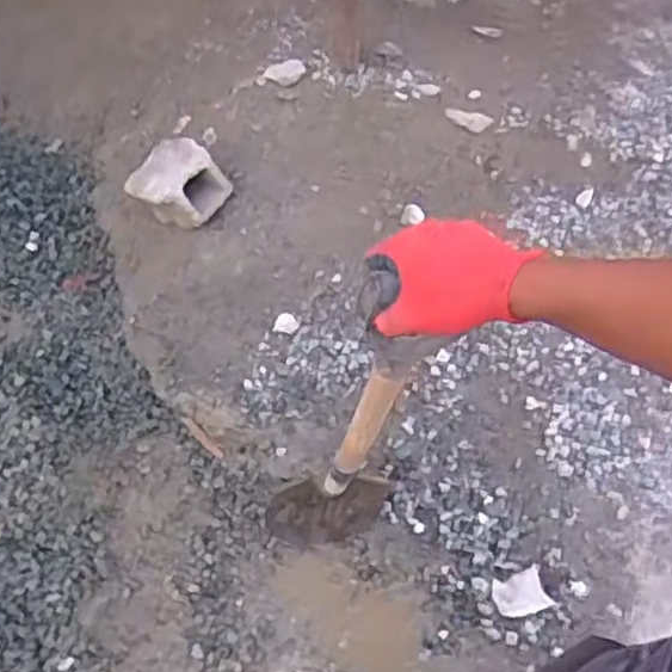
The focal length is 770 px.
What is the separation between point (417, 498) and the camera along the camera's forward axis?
154.0 cm

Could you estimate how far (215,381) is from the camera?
1.621m

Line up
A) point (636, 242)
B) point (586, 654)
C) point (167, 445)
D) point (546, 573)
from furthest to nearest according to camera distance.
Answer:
point (636, 242) → point (167, 445) → point (546, 573) → point (586, 654)

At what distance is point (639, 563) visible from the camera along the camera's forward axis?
1.416 m

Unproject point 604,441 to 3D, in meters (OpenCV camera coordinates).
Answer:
(0.542, 0.212, 1.546)

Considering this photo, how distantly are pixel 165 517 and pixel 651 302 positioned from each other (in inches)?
47.99

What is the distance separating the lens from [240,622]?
1436 millimetres

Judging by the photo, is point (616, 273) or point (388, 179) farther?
point (388, 179)

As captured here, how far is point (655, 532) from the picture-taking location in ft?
4.743

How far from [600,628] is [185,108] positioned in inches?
60.93

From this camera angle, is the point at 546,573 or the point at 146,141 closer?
the point at 546,573

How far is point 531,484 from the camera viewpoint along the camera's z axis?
150.4 centimetres

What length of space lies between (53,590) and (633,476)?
111.6 centimetres

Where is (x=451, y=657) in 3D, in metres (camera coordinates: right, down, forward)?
(0.209, 0.581, 1.384)

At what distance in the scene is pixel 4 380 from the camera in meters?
1.541

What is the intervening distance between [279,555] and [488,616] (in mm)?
416

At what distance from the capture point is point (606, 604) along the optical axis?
1.393m

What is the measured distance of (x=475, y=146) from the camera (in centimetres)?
187.5

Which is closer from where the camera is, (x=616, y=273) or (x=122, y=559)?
(x=616, y=273)

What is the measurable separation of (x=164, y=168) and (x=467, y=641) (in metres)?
1.146

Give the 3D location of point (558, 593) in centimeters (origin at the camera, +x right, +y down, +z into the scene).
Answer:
(40.9, 47.5, 140.9)

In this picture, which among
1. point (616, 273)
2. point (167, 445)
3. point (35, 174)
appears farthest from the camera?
point (35, 174)
